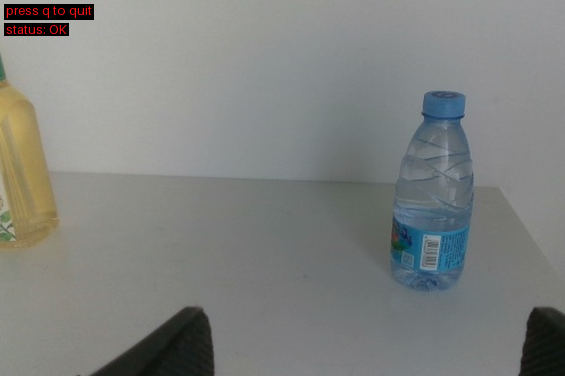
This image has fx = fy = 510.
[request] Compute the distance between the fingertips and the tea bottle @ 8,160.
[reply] Approx. 0.449 m
